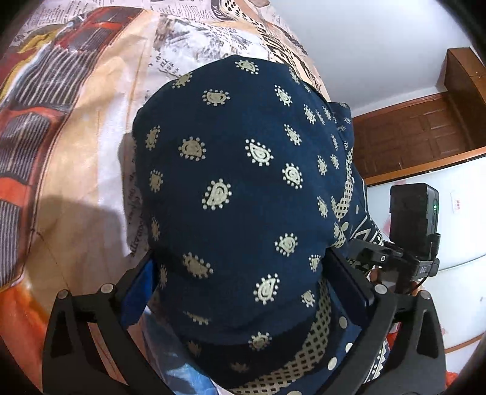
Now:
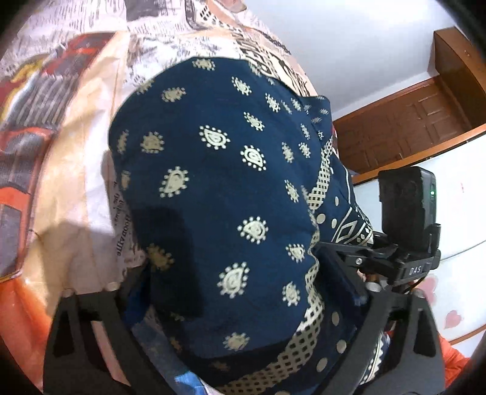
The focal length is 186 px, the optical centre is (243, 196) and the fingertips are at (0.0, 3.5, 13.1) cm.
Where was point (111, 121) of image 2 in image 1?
[133, 108]
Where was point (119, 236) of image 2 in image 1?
[134, 236]
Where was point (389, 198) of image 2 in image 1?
[398, 210]
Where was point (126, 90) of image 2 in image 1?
[151, 74]
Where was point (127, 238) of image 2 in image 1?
[142, 238]
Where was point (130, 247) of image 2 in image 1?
[145, 248]
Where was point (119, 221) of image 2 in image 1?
[133, 220]
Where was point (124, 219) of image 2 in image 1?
[139, 217]
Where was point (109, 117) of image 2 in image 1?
[129, 101]
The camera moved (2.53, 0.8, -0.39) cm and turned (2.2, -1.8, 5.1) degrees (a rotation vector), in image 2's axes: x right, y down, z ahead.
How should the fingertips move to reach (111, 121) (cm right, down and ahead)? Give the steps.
Match in image 1: (133, 108)
Lens distortion: too large to triangulate
Depth ≈ 11.8 cm
Right of the camera ≈ -11.2 cm
Down from the camera ≈ -6.3 cm
Offset = (right, down, depth) − fingertips = (-11.2, -6.3, 11.8) − (0.0, 3.5, 13.1) = (-11.2, -9.8, -1.3) cm
Between the fingers? no
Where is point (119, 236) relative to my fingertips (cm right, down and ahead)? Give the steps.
Match in image 1: (134, 236)
Lens distortion: too large to triangulate
Depth ≈ 12.0 cm
Right of the camera ≈ -9.7 cm
Down from the camera ≈ 3.2 cm
Offset = (right, down, depth) − fingertips = (-9.7, 3.2, 12.0) − (0.0, 3.5, 13.1) = (-9.7, -0.3, -1.1) cm
Between the fingers? no
